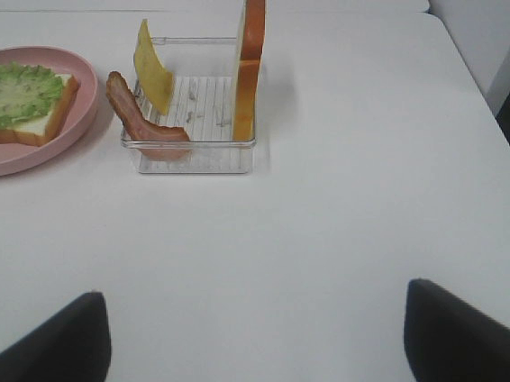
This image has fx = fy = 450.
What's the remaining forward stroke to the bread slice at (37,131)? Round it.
38 centimeters

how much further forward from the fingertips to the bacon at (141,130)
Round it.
35 centimeters

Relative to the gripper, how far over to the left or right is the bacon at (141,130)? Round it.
Left 10 centimeters

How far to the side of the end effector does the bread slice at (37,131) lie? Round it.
Left 22 centimeters

